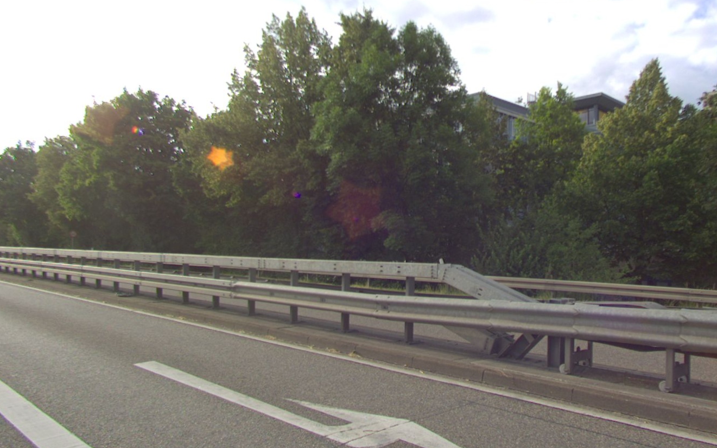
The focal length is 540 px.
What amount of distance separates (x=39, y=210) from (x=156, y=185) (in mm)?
22871

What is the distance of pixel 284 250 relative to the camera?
31212 mm

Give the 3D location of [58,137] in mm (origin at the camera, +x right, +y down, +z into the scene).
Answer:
(-28723, -8060, 55980)

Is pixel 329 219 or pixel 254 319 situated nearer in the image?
pixel 254 319

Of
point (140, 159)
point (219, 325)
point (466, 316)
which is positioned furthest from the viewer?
point (140, 159)

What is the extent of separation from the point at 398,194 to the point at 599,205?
32.6 ft

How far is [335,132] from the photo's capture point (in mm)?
22318

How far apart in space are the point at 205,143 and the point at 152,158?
15.4 meters

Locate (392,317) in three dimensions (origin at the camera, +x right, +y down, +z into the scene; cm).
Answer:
(45, 117, 694)

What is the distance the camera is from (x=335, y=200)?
2595 cm

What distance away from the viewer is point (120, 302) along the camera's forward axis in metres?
13.0

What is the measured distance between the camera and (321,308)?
809 centimetres

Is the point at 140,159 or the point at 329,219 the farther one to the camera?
the point at 140,159

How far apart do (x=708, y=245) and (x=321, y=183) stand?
1685 centimetres

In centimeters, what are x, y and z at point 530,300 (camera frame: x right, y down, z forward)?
(197, 86, 604)

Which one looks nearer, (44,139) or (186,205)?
(186,205)

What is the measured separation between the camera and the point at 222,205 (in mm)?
34348

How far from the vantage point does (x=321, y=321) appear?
11067 millimetres

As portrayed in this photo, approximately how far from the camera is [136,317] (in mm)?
11179

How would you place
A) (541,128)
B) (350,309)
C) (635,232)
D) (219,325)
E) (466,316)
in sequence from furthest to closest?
1. (541,128)
2. (635,232)
3. (219,325)
4. (350,309)
5. (466,316)

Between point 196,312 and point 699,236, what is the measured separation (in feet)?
66.7

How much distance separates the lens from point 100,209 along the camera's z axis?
1833 inches

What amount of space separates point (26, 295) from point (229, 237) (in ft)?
63.4
